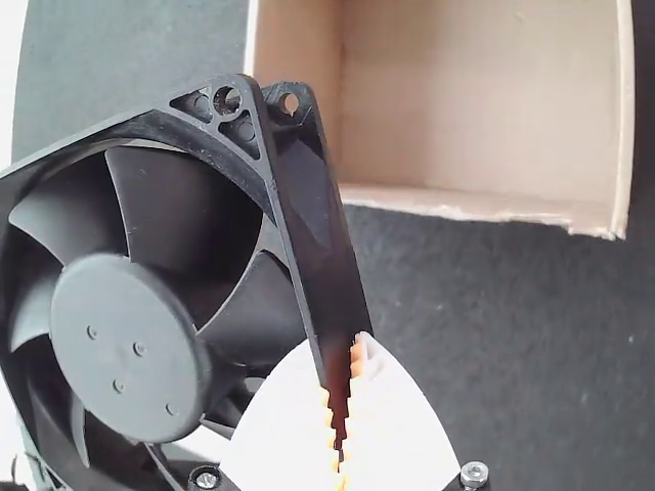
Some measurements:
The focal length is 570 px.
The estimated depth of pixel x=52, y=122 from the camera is 47.2 centimetres.
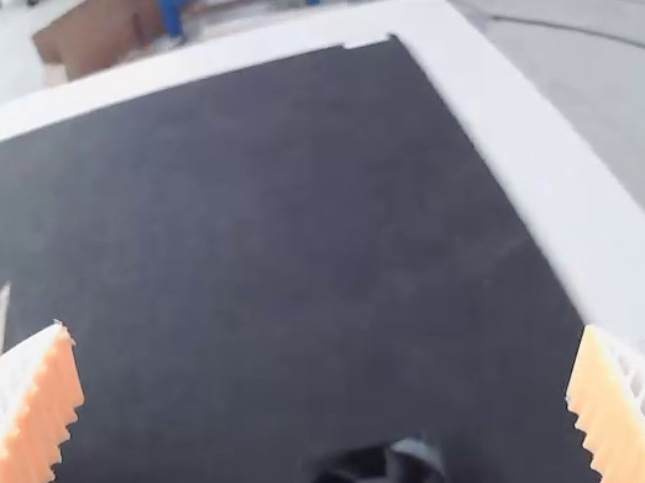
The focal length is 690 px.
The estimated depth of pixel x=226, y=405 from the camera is 50.1 centimetres.
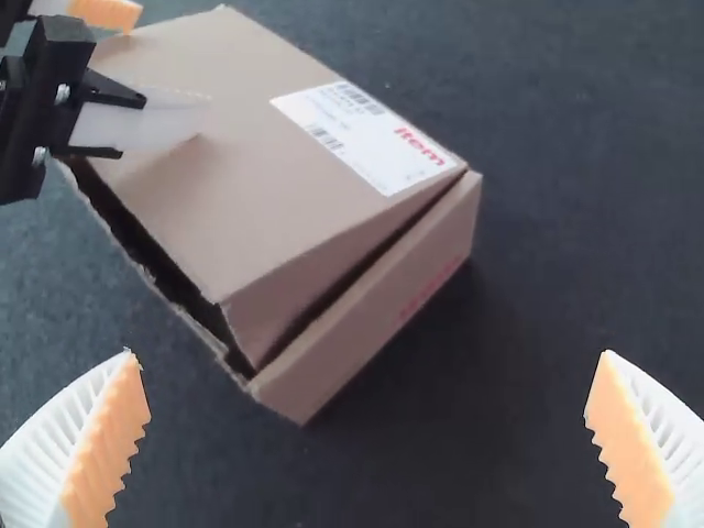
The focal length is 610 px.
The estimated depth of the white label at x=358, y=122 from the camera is 24.8 centimetres.
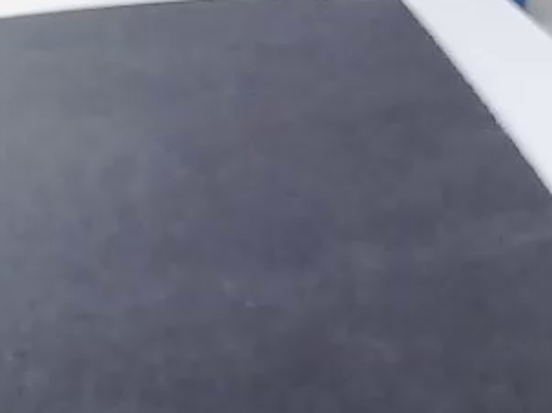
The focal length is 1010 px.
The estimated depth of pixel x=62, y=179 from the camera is 61.0 centimetres.
